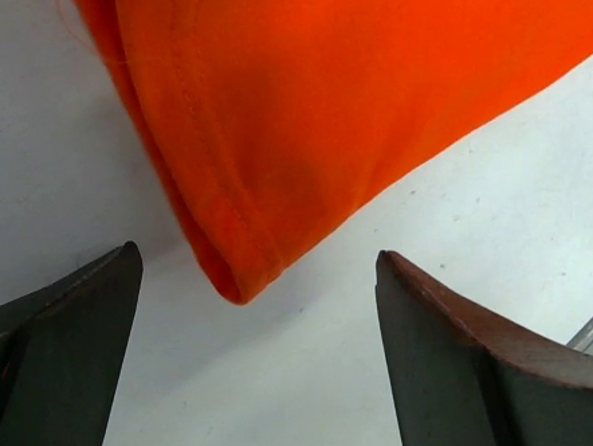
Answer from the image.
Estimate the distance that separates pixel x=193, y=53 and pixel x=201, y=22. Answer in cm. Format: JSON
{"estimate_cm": 0.7}

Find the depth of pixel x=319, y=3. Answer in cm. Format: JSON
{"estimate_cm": 14.1}

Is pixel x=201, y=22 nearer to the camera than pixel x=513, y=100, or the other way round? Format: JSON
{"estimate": "pixel x=201, y=22"}

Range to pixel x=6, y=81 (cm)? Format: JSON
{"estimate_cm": 11.4}

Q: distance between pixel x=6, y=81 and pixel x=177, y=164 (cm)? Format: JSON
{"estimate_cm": 4.4}

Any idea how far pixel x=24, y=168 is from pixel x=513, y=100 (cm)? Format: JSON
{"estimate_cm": 17.6}

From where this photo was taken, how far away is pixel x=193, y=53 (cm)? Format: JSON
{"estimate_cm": 12.4}

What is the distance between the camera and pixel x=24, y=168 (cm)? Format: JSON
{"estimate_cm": 12.4}

